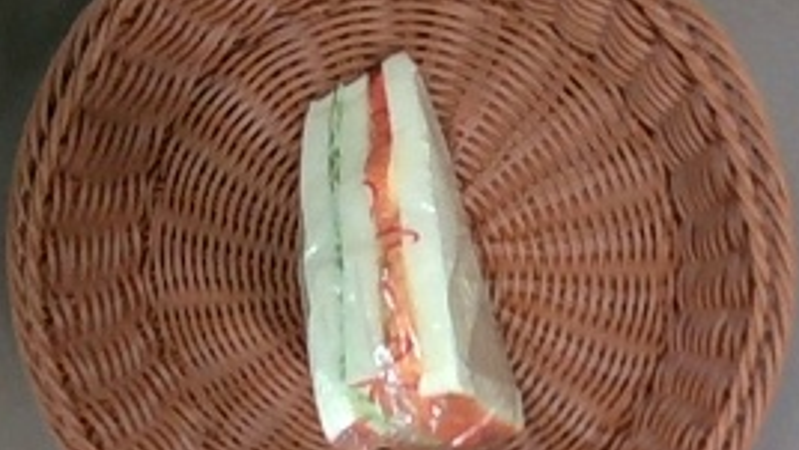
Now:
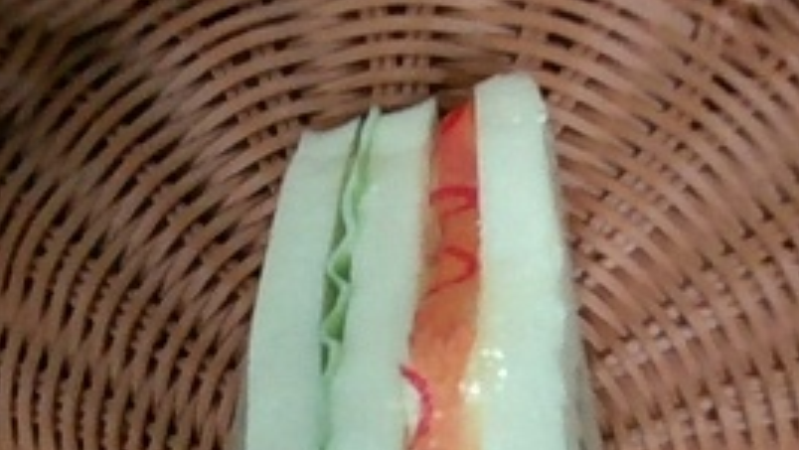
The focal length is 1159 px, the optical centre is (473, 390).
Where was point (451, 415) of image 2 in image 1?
[385, 194]
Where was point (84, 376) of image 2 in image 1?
[227, 246]
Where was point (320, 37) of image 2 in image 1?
[311, 56]
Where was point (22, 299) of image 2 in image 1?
[190, 212]
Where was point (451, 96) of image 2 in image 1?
[376, 69]
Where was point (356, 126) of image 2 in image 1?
[333, 93]
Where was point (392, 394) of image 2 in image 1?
[361, 192]
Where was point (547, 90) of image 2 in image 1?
[422, 59]
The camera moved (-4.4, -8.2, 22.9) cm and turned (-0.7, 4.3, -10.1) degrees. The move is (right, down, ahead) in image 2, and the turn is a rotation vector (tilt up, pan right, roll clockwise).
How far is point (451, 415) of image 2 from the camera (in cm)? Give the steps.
Match in image 1: (385, 194)
Lens distortion: small
Without the rotation = (385, 194) rotated by (0.7, -4.3, 10.1) degrees = (335, 158)
Shift in y = 158 - 415 = -257 px
Pixels from centre = 158 - 390 = -232 px
Depth = (focal length × move down - pixels from centre × move ahead) / shift = (1159 × (-8.2) - (-232) × 22.9) / (-257) = (-9503.8 - (-5312.8)) / (-257) = -4191 / (-257) = 16.3 cm
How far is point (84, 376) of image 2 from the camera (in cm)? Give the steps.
Match in image 1: (227, 246)
Lens distortion: small
Without the rotation = (227, 246) rotated by (0.7, -4.3, 10.1) degrees = (166, 179)
Shift in y = 179 - 376 = -197 px
Pixels from centre = 179 - 390 = -211 px
Depth = (focal length × move down - pixels from centre × move ahead) / shift = (1159 × (-8.2) - (-211) × 22.9) / (-197) = (-9503.8 - (-4831.9)) / (-197) = -4671.9 / (-197) = 23.7 cm
